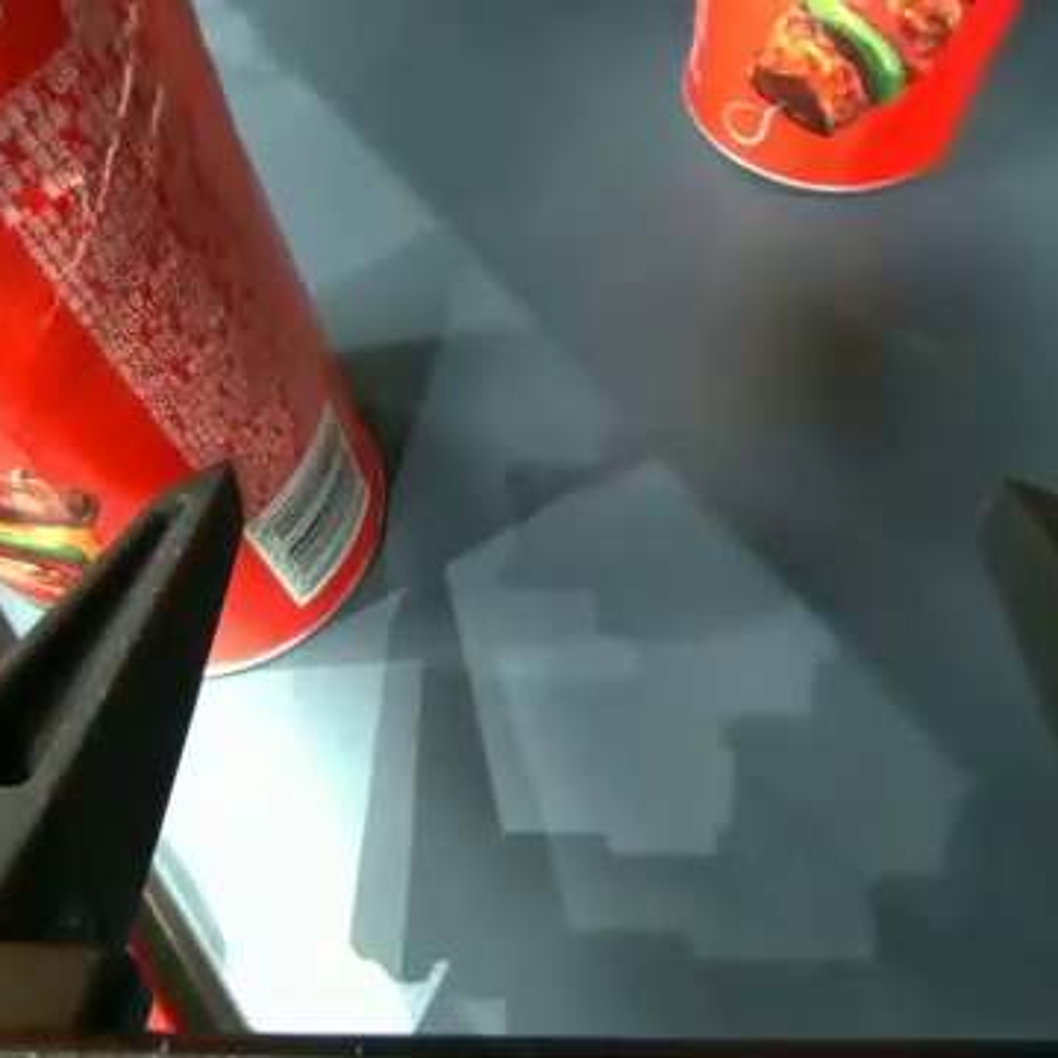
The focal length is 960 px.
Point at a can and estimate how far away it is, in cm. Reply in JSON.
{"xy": [830, 83], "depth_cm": 21.2}
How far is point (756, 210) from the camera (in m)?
0.236
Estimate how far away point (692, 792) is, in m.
0.174
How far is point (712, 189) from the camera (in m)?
0.239
